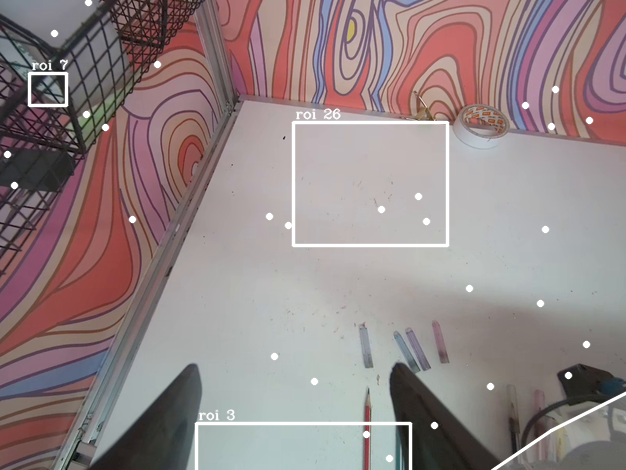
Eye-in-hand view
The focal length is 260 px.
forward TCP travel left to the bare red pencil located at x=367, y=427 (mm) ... 116
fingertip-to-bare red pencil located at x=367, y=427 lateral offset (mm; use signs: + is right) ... 86
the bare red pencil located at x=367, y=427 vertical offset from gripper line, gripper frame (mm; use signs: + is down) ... 246
